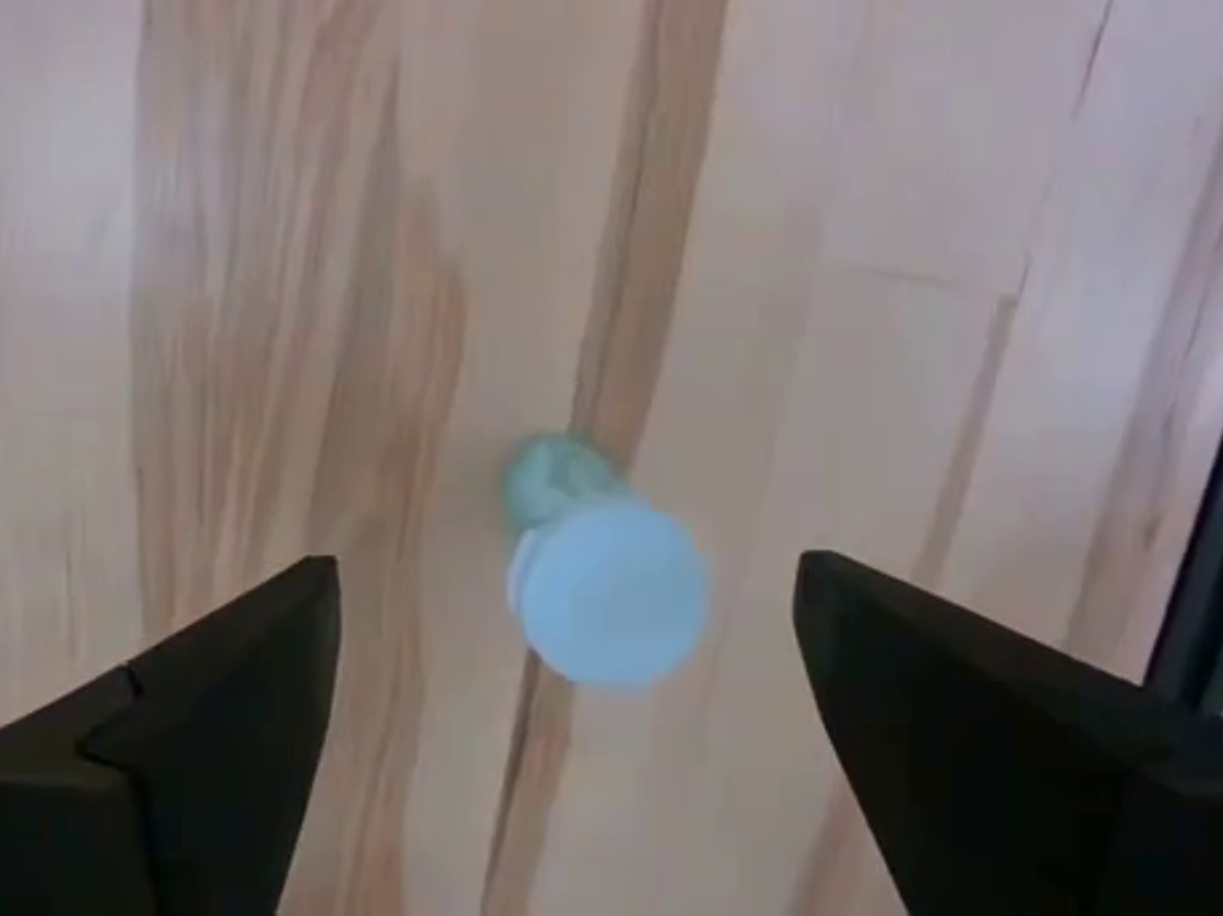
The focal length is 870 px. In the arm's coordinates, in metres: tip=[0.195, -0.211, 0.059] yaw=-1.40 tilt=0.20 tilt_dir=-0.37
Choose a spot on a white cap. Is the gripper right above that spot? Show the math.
White cap: pixel (607, 580)
Where the gripper would land: (554, 567)
Offset right in the image ≈ 0.008 m
Offset up in the image ≈ -0.002 m
Image right, in the arm's axes = (cos(yaw), sin(yaw)) = (cos(-1.40), sin(-1.40)) = (0.170, -0.985)
Image up, in the arm's axes = (-sin(yaw), cos(yaw)) = (0.985, 0.170)
Move = offset right × image right + offset up × image up = 0.008 × (0.170, -0.985) + (-0.002) × (0.985, 0.170) = (-0.001, -0.008) m
New position = tip + move = (0.195, -0.211) + (-0.001, -0.008) = (0.194, -0.219) m
Distance to move = √((-0.001)² + (-0.008)²) = 0.008 m
Lined up (within 0.02 m)? 0.008 < 0.02, so yes
